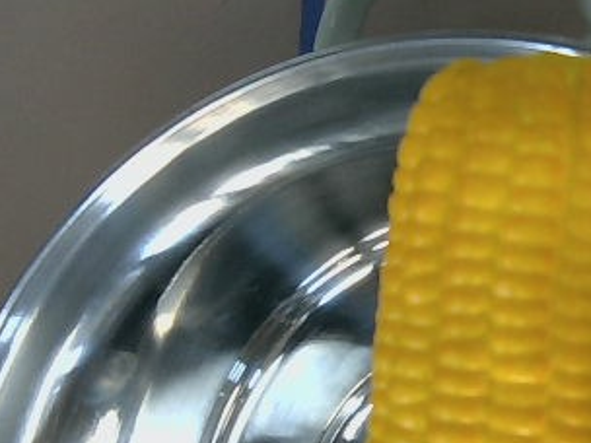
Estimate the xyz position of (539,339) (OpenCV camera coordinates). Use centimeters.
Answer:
(4.1, 2.0, 14.8)

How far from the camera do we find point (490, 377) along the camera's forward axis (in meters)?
0.15

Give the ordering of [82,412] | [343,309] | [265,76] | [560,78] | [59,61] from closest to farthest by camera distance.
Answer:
[560,78] → [265,76] → [82,412] → [343,309] → [59,61]

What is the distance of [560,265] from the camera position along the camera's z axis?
5.76 inches

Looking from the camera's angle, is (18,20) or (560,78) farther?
(18,20)

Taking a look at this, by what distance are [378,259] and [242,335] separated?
0.149ft

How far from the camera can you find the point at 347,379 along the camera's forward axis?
10.80 inches

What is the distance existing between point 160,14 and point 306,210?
0.20 meters

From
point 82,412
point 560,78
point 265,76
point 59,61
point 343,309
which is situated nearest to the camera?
point 560,78

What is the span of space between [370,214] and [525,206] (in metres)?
0.10

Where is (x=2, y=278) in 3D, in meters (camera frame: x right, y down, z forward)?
(-0.126, 0.026, 0.415)

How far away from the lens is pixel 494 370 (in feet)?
0.49

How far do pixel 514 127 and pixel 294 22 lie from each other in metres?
0.24

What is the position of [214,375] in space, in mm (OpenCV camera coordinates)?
(-23, 45, 266)

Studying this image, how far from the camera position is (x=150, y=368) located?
253 millimetres

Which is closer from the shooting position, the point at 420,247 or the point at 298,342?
the point at 420,247

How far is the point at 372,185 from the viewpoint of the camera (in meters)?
0.23

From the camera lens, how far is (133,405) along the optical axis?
9.97 inches

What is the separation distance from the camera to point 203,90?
15.25 inches

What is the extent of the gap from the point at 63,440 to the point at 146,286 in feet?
0.15

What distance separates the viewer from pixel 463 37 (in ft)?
0.63

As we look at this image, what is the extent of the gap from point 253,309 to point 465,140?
0.13 metres

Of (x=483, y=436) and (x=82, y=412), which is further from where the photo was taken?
(x=82, y=412)
